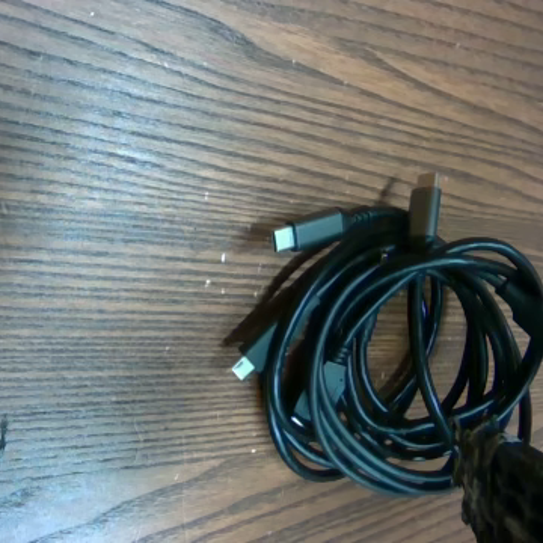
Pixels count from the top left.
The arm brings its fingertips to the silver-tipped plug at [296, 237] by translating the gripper two centimetres to the right, one centimetre up and nine centimetres forward.
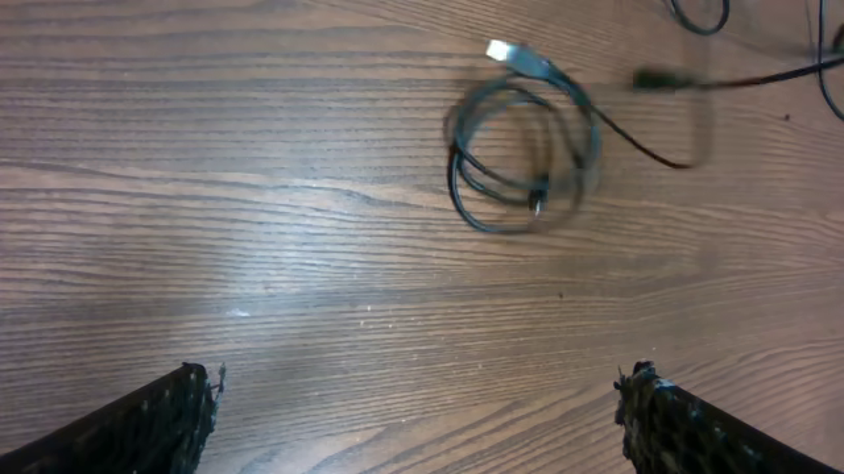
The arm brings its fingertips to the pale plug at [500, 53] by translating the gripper six centimetres to the right, five centimetres up and thirty-one centimetres forward.
